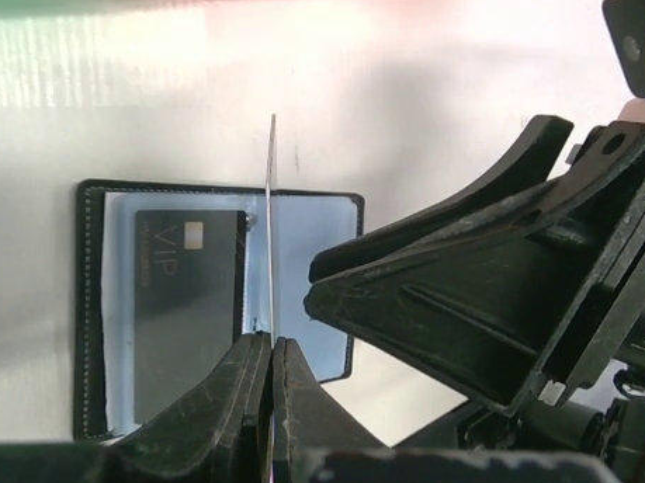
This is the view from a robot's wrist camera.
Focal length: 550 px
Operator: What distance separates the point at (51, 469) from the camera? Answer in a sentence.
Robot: Measured from the camera, the point at (51, 469) is 1.2 in away.
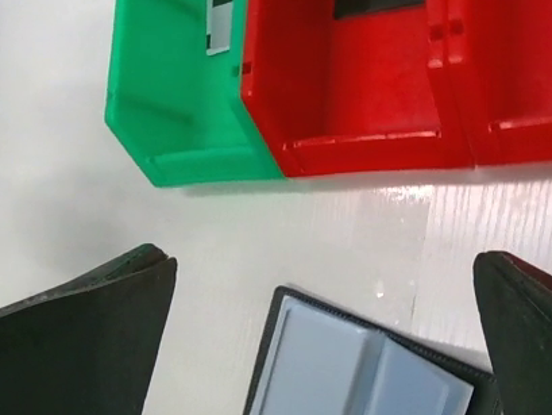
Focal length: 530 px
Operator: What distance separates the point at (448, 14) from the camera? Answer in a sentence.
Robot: Measured from the camera, the point at (448, 14) is 9.1 in away.
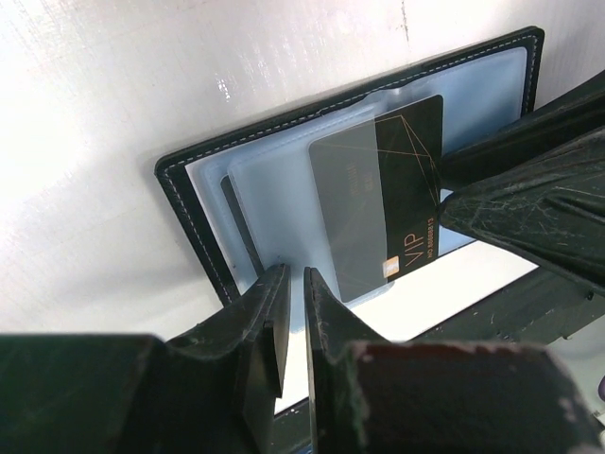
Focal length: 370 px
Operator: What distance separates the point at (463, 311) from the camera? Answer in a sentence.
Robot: Measured from the camera, the point at (463, 311) is 10.0 in away.
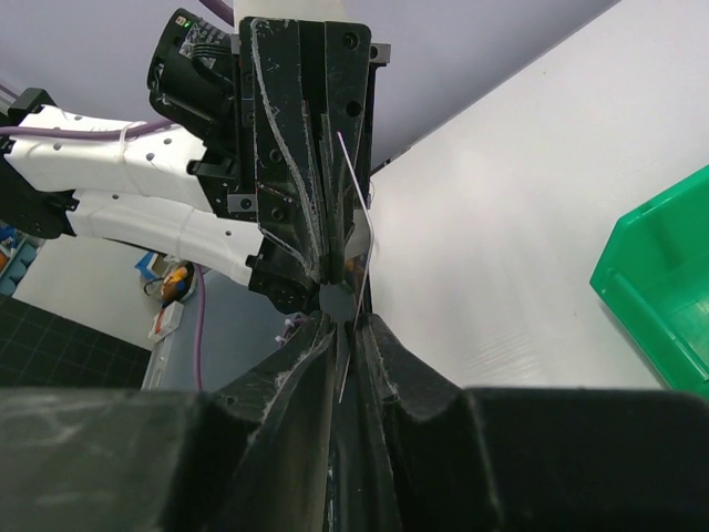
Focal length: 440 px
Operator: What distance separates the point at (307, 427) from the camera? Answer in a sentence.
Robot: Measured from the camera, the point at (307, 427) is 3.0 in away.
